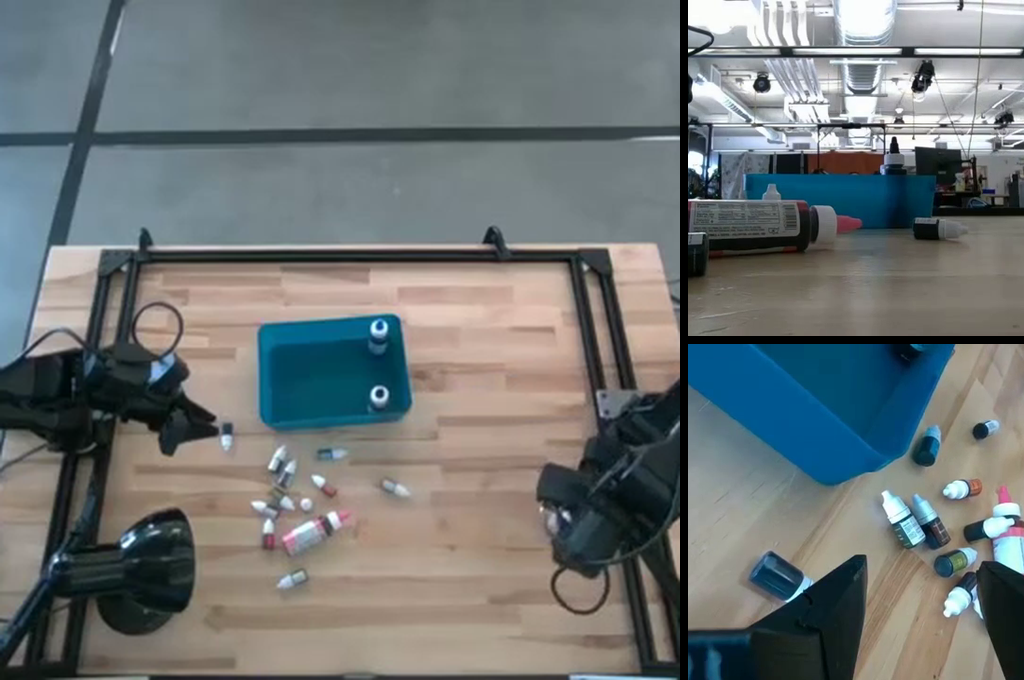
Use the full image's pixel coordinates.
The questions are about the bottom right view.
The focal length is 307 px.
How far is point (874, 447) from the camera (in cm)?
22.3
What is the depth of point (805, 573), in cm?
19.8
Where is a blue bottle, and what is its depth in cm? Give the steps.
Pixel: (777, 575)
Endpoints: (770, 594), (791, 564)
Span in the image = √((791 − 770)² + (594 − 564)²) = 37 px
True span ≈ 2.0 cm
Distance from the camera = focal length × true span ÷ span in the image = 307 × 2.0 ÷ 37 = 16.6 cm
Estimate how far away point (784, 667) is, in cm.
4.1
